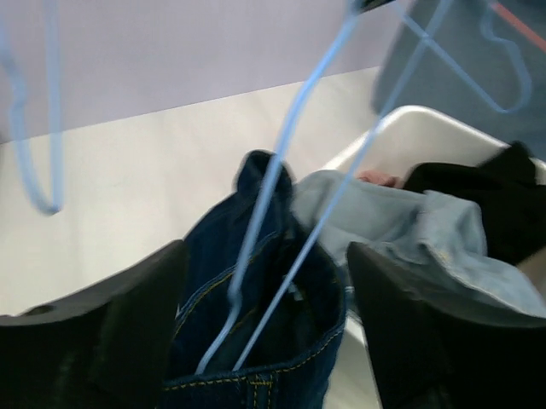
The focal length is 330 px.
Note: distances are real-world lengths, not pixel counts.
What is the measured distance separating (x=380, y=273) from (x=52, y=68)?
2.179ft

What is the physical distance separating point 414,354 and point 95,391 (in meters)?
0.07

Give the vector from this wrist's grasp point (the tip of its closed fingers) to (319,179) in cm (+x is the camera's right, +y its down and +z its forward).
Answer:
(5.1, -5.0, 21.2)

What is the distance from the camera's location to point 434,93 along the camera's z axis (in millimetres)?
622

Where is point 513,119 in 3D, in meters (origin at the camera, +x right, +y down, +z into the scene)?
(0.372, -0.137, 0.512)

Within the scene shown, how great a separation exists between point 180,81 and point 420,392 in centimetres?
71.5

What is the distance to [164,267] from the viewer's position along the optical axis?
0.377ft

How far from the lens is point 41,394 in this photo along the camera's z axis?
2.35 inches

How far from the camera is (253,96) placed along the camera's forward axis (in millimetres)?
766

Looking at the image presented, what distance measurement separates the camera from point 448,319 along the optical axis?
0.07 meters

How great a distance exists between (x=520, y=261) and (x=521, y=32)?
1.047 ft

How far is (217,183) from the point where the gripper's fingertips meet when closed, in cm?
45.8

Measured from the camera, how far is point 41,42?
0.53 m

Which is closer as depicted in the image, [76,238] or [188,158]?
[76,238]

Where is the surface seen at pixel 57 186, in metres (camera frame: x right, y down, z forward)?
(-0.365, -0.036, 0.554)

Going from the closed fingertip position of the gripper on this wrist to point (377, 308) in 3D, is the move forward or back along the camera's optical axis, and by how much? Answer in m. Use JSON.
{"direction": "back", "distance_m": 0.040}

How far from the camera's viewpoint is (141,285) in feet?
0.31

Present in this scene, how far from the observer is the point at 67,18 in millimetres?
523

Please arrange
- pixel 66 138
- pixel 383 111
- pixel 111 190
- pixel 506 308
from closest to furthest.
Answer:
pixel 506 308 < pixel 111 190 < pixel 66 138 < pixel 383 111

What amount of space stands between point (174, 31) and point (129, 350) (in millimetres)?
648

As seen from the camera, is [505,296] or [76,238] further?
[76,238]

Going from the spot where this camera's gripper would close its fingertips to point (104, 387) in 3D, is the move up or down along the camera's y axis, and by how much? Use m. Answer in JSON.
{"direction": "down", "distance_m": 0.022}

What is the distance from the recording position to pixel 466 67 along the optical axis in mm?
546

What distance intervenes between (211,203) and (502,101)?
492mm

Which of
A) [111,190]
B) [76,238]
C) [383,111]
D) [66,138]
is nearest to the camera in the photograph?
[76,238]

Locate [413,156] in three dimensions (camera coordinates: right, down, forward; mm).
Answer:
(217, -80, 517)

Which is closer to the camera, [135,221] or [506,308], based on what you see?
[506,308]
